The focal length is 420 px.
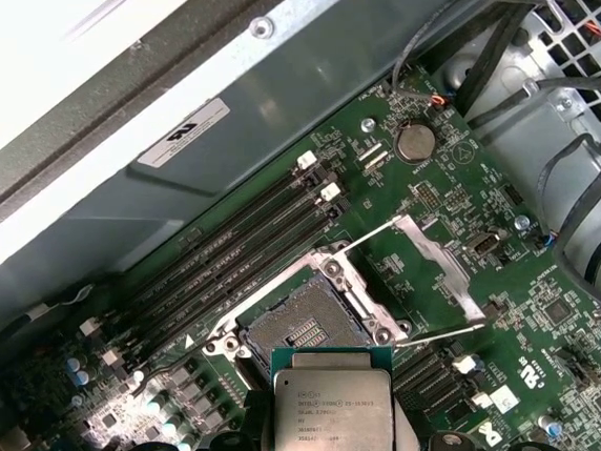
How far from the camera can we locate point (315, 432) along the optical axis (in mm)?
136

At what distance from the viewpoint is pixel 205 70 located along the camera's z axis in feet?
0.281

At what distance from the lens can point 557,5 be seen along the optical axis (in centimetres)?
20.6

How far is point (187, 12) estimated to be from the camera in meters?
0.084

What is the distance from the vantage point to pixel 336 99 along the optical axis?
221 millimetres

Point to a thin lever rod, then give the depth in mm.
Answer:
(457,332), 226 mm

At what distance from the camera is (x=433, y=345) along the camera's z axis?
228 millimetres

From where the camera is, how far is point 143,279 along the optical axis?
0.238 meters

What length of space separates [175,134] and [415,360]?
0.177 meters

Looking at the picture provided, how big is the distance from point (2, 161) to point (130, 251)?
151 mm

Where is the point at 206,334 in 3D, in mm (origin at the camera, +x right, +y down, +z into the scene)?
(-54, 62, 236)

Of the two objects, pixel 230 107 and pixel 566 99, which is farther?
pixel 566 99

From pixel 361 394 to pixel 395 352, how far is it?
0.316ft

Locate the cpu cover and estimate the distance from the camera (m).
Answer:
[435, 261], 0.231 m

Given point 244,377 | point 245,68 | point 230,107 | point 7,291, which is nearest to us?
point 245,68

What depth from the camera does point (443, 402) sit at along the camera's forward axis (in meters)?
0.225

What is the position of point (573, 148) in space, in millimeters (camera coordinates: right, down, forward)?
(117, -33, 176)

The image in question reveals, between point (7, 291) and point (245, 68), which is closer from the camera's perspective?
point (245, 68)

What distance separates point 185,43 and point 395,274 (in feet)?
0.585
